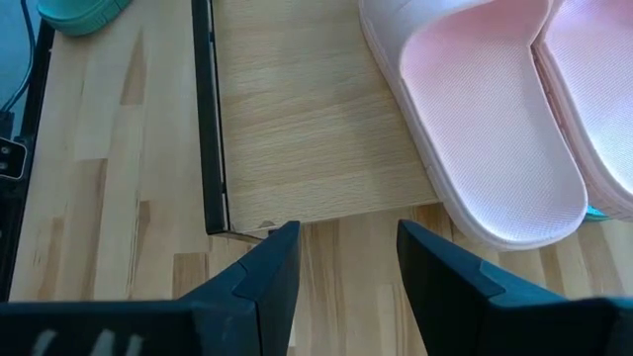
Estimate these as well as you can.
### Determine the distance from the spot at x=389, y=118 to the spot at x=240, y=43. (in millimeters) Reply in plain English.
~125 millimetres

### i need the depth for the spot at x=366, y=181
(in millimeters) Reply in plain English.
Depth: 208 millimetres.

### Please verify whether the lens is less than 93 millimetres from the spot at x=260, y=190. (Y/N)
N

### How far away from the viewer does the spot at x=389, y=118 sit? (in millimeters) Reply in plain English.
Roughly 218 millimetres.

### whats closer to the camera the spot at x=240, y=43 or the spot at x=534, y=65
Reply in plain English.
The spot at x=534, y=65 is closer.

### What depth does the camera see the spot at x=272, y=172 at? (in millimeters) Reply in plain English.
That's 215 millimetres.

### In this picture, how far from the camera is the spot at x=386, y=86? (in millimeters) Reply in plain English.
Estimated at 224 millimetres.

